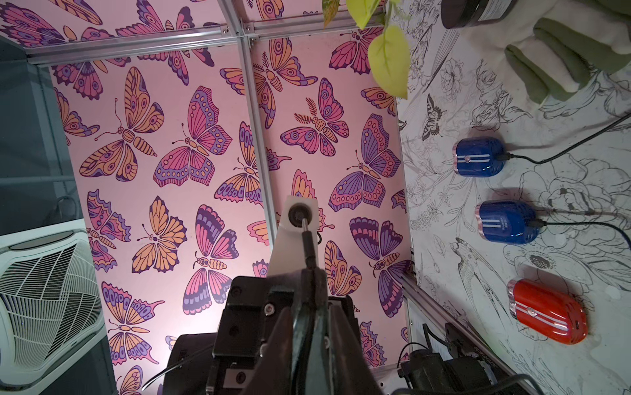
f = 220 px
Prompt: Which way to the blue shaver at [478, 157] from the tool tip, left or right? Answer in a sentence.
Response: In the photo, the blue shaver at [478, 157] is found to the right of the gripper.

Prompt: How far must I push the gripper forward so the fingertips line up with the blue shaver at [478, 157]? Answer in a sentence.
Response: The gripper's remaining advance to be level with the blue shaver at [478, 157] is 9.7 in.

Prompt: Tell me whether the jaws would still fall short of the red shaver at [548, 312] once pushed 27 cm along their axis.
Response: No

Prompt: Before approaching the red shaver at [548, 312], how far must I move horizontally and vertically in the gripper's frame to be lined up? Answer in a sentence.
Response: To line the gripper up with the red shaver at [548, 312] in its own frame, it should move 10.8 in right and 5.5 in down.

